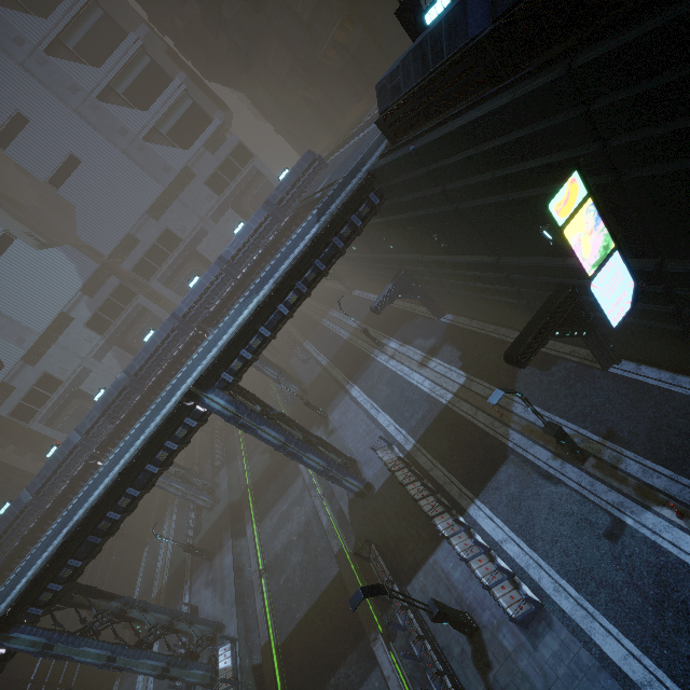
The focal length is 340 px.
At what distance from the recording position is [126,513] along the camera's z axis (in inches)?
625

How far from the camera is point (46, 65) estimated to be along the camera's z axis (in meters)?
39.8

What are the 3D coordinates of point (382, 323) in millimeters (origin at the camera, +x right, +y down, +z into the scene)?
(3420, -1933, 31719)

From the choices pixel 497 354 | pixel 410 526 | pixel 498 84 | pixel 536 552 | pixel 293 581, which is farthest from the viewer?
pixel 293 581

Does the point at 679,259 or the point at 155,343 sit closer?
the point at 679,259

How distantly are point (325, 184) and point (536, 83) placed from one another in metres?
16.7

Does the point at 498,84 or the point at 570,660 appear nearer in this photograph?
the point at 498,84

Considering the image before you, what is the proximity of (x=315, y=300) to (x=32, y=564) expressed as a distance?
39975 millimetres

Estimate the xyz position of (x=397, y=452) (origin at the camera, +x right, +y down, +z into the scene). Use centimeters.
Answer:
(314, 643, 2069)

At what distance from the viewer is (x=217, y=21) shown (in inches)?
1416

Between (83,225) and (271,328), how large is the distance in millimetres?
44287

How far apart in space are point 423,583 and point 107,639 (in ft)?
106

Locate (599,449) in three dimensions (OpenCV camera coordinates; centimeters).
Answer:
(979, 399, 1324)

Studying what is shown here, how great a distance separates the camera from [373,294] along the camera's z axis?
3700cm

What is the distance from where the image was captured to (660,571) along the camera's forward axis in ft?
33.6

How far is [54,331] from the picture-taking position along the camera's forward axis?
160ft

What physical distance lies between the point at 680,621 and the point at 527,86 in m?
14.4

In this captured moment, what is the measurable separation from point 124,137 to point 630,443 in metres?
58.0

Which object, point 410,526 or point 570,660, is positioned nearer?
point 570,660

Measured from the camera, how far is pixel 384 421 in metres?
23.3

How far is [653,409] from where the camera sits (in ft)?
41.9

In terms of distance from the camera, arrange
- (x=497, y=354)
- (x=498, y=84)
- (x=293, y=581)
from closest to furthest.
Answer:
(x=498, y=84) → (x=497, y=354) → (x=293, y=581)

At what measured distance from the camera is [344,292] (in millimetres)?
43844
